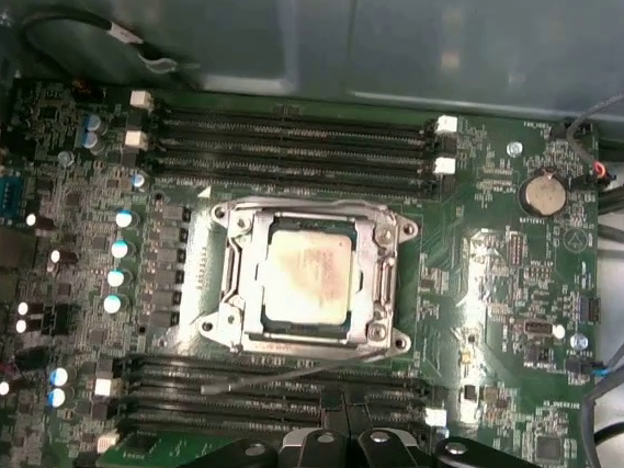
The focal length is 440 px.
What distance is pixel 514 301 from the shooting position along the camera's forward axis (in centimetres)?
21.2

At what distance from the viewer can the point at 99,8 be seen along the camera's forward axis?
17.1 cm

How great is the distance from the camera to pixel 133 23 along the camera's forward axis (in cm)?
18.1

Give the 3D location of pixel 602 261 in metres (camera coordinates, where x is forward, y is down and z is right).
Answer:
(0.228, 0.015, 0.155)

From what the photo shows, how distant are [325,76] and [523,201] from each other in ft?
0.376

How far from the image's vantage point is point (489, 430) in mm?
204

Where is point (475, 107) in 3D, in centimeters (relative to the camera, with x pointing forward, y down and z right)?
(21.8, -6.3, 8.2)

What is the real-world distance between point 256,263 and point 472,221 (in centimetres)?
10.9

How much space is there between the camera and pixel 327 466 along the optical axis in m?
0.099

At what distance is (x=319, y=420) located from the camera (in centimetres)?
20.0

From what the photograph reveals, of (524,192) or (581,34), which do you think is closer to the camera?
(581,34)

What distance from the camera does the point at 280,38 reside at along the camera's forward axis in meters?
0.180

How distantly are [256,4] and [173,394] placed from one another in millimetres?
172

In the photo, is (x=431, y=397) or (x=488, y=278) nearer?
(x=431, y=397)

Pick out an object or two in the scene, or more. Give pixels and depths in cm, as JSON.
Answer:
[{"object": "cpu cover", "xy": [386, 276], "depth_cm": 20.8}]

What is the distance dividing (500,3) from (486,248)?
11.2 centimetres

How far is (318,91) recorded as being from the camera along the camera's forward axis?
0.718 ft
